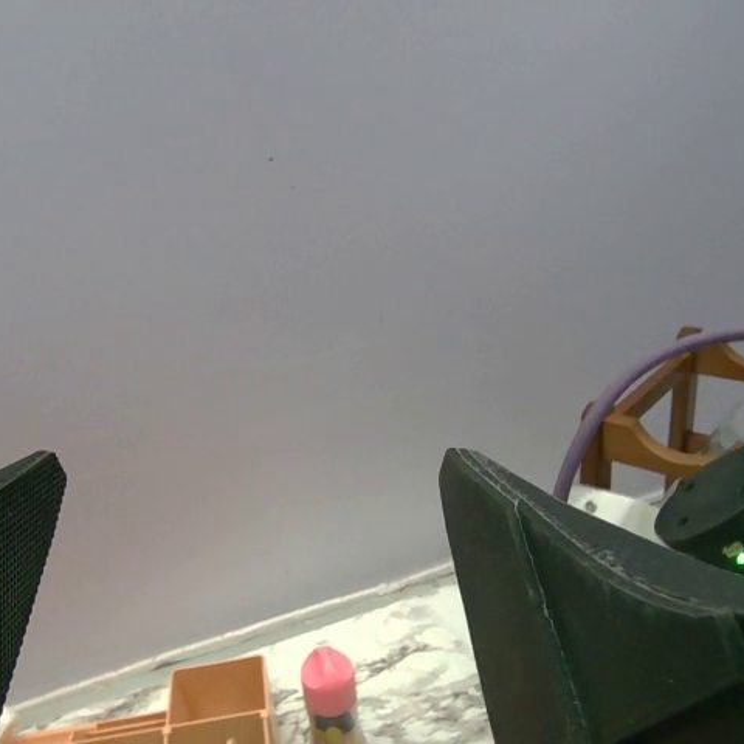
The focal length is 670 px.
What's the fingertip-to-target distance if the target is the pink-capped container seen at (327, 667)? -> About 42.5 cm.
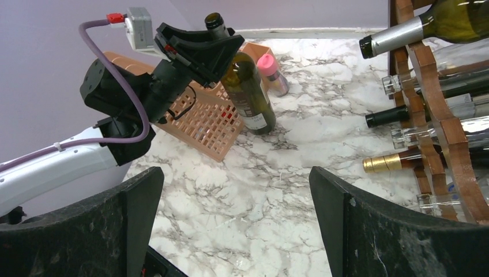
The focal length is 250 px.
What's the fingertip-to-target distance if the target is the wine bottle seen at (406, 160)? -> About 40.7 cm.
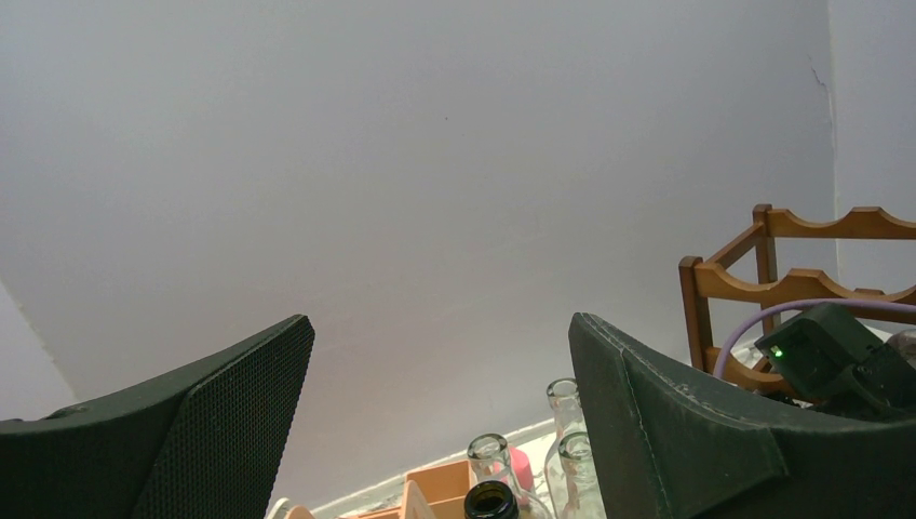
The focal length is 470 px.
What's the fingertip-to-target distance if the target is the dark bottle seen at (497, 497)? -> About 14.8 cm.
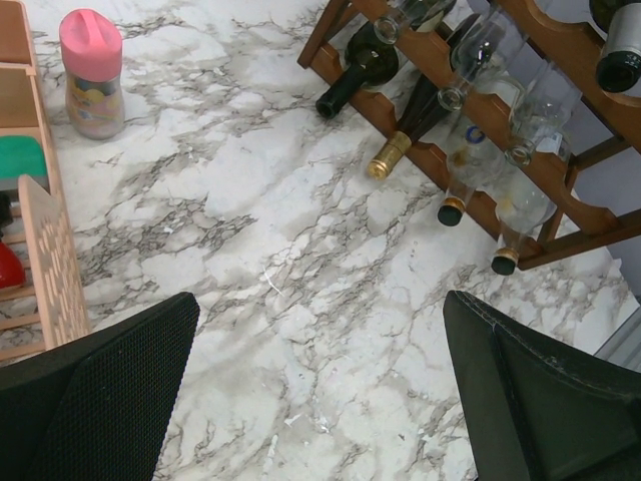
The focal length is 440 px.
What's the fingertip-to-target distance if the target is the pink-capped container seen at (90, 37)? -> About 29.9 cm.
